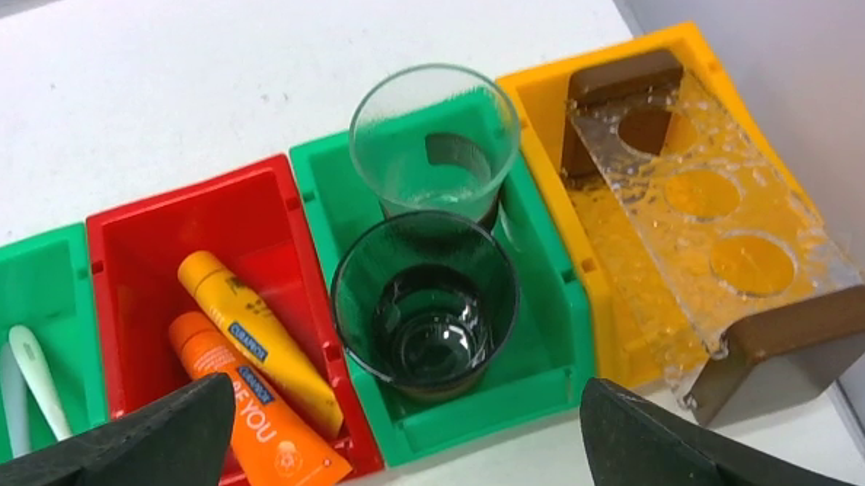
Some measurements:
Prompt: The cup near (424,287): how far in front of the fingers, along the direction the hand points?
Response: 12.7 centimetres

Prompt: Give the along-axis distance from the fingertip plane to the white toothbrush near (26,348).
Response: 13.8 centimetres

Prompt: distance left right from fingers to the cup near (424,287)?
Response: 0.7 centimetres right

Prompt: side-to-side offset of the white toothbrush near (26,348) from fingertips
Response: 24.7 centimetres left

